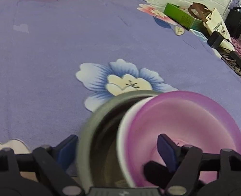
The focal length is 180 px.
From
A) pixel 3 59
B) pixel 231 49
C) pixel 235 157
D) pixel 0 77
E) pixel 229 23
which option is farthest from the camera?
pixel 229 23

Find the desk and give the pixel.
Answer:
(24, 55)

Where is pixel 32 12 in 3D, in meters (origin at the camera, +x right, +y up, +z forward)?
(-0.197, 0.186, 0.329)

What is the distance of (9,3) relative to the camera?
34.5cm

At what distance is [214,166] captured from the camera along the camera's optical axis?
87 millimetres

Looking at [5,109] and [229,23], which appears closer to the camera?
[5,109]

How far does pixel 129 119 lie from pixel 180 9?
2.813 feet

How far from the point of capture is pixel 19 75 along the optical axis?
0.20 metres

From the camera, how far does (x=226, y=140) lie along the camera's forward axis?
14.4 centimetres

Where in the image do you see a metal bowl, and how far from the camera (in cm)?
(91, 127), 13.7 cm

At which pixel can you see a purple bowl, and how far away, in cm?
(187, 117), 16.0 cm

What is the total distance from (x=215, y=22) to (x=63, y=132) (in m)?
0.95

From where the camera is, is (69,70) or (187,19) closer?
(69,70)

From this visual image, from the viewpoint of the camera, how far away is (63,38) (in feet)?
0.93

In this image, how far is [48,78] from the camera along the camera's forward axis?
210 mm

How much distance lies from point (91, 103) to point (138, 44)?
18.2cm

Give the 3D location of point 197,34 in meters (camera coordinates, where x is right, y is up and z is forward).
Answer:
(0.333, 0.273, 0.691)

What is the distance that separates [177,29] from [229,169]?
1.498ft

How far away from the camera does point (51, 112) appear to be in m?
0.18

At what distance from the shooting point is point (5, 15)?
0.30 metres
